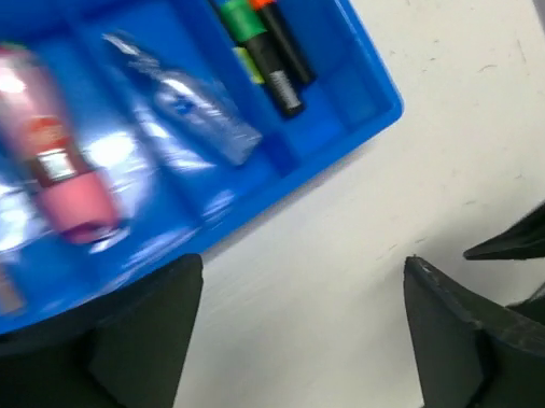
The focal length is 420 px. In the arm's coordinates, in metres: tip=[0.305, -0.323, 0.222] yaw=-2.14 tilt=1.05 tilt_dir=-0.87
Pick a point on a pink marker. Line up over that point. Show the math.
Pink marker: at (60, 165)
Spot straight below the gripper: (193, 259)
Error right in the picture ~ -0.090 m
Error up in the picture ~ 0.060 m
Picture right, in the arm's axes = (cos(yaw), sin(yaw)) = (cos(-2.14), sin(-2.14)) = (-0.539, -0.842)
Picture up, in the arm's axes = (-sin(yaw), cos(yaw)) = (0.842, -0.539)
Move = error right * picture right + error up * picture up = -0.090 * (-0.539, -0.842) + 0.060 * (0.842, -0.539) = (0.099, 0.043) m
Target = tip + move = (0.305, -0.323) + (0.099, 0.043) = (0.404, -0.280) m
Distance to move = sqrt(0.099**2 + 0.043**2) = 0.108 m
Lined up to begin with (within 0.02 m)? 0.108 >= 0.02, so no
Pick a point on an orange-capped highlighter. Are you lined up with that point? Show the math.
Orange-capped highlighter: at (270, 19)
Spot straight below the gripper: (193, 259)
Error right in the picture ~ 0.053 m
Error up in the picture ~ 0.200 m
Picture right, in the arm's axes = (cos(yaw), sin(yaw)) = (cos(-2.14), sin(-2.14)) = (-0.539, -0.842)
Picture up, in the arm's axes = (-sin(yaw), cos(yaw)) = (0.842, -0.539)
Move = error right * picture right + error up * picture up = 0.053 * (-0.539, -0.842) + 0.200 * (0.842, -0.539) = (0.140, -0.152) m
Target = tip + move = (0.305, -0.323) + (0.140, -0.152) = (0.445, -0.475) m
Distance to move = sqrt(0.140**2 + (-0.152)**2) = 0.207 m
Lined up (within 0.02 m)? 0.207 >= 0.02, so no
